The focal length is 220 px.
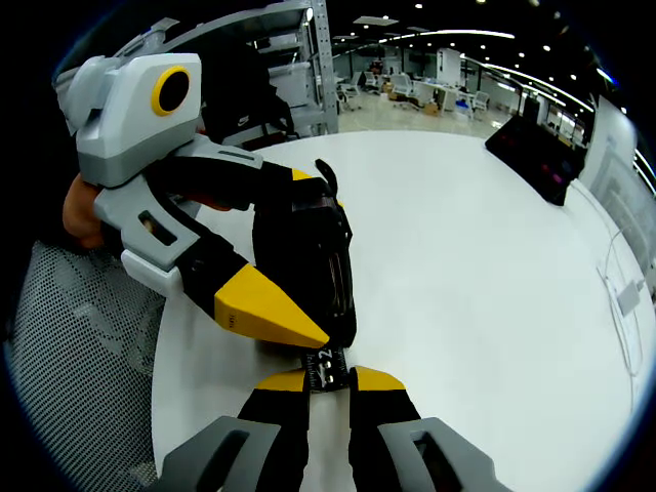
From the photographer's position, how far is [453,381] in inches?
4.29

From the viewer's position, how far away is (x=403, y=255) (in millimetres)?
185

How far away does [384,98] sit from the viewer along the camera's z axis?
354.7 cm

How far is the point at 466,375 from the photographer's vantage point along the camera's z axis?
109 millimetres

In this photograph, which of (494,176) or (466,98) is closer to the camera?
(494,176)

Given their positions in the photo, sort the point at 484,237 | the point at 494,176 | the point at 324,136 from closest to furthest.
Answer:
the point at 484,237 < the point at 494,176 < the point at 324,136

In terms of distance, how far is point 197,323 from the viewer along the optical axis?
15.4 centimetres

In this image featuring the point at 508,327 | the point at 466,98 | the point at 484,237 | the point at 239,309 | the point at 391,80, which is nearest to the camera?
the point at 239,309

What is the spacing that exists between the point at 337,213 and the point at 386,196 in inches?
7.03

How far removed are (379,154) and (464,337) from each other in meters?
0.312

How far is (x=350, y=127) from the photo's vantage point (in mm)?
2421

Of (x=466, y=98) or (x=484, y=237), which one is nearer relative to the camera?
(x=484, y=237)

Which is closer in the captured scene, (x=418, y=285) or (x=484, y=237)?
(x=418, y=285)

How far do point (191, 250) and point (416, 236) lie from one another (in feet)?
0.618

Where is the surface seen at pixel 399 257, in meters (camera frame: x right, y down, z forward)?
(0.061, -0.003, 0.184)

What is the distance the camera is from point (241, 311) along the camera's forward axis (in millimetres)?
80

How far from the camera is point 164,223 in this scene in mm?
79

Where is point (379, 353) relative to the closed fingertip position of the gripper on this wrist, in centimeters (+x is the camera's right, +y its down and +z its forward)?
(2.9, -0.1, 0.7)

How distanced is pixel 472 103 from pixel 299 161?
5.131 meters

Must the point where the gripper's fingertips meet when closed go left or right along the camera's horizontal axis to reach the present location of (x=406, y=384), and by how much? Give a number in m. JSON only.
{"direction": "right", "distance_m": 0.044}

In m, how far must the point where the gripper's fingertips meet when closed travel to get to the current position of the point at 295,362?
0.030

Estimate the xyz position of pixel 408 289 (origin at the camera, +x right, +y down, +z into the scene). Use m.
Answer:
(0.061, 0.023, 0.162)

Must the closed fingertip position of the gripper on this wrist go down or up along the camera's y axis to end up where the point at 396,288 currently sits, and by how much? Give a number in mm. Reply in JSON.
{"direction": "up", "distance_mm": 40}

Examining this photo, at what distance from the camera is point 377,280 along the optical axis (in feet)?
0.557

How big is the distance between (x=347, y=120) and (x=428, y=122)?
1.244 metres

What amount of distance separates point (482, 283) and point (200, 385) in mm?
242

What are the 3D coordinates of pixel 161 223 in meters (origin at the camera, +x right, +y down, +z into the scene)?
(-0.079, -0.017, 0.078)
